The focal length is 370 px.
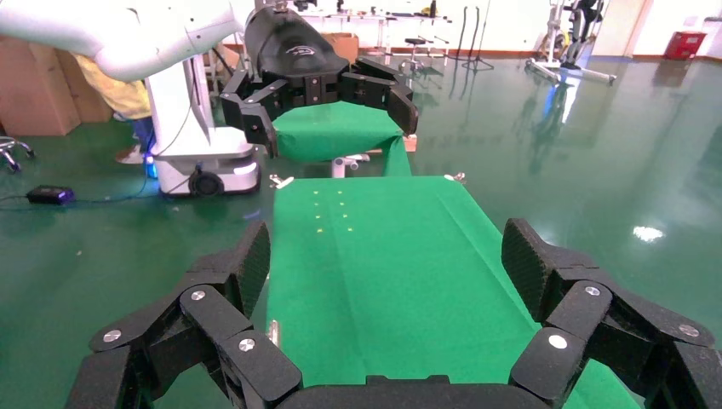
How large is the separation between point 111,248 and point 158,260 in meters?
0.249

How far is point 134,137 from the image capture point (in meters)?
2.623

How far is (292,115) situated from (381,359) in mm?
1244

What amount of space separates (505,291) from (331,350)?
0.378 meters

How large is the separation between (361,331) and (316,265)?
196mm

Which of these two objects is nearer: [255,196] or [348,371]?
[348,371]

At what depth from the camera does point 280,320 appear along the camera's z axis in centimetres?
67.2

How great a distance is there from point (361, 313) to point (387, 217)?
0.340 metres

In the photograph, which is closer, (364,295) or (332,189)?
(364,295)

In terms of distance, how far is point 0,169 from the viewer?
2223 millimetres

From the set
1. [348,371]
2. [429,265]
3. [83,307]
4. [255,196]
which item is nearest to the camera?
[348,371]

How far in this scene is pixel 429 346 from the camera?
2.136ft

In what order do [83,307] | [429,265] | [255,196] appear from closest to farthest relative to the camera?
1. [429,265]
2. [83,307]
3. [255,196]

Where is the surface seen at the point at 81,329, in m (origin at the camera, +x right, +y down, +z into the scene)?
(-0.981, 0.419, 1.278)

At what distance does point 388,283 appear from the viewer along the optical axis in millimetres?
780

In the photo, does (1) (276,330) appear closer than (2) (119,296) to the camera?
Yes

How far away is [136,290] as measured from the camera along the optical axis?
1.432m

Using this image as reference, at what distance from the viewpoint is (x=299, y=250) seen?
2.773 ft

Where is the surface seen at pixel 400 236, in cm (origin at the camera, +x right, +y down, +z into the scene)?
(9.1, 6.8, 91.6)

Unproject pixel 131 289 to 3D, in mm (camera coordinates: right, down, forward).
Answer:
(-904, 314, 1437)

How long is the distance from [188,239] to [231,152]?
1.687 feet

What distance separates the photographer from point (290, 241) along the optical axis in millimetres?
871

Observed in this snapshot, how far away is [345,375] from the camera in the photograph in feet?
1.943
